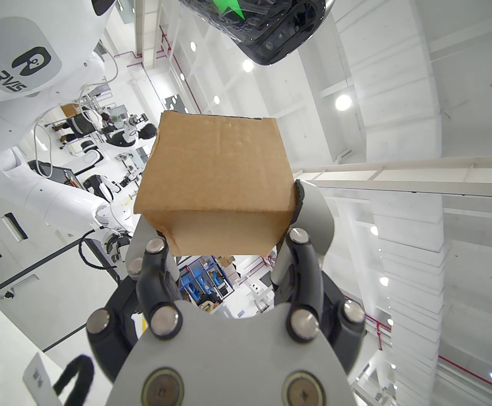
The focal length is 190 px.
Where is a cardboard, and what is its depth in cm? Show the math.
Pixel: (200, 155)
Edge pixels: (141, 181), (294, 192)
Apparent span = √((294 - 141)² + (192 - 181)²) = 153 px
Real span ≈ 7.8 cm
Depth = focal length × real span / apparent span = 190 × 7.8 / 153 = 9.7 cm
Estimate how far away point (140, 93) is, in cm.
588.0
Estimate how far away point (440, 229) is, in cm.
268.3
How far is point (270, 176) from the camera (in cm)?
10.2
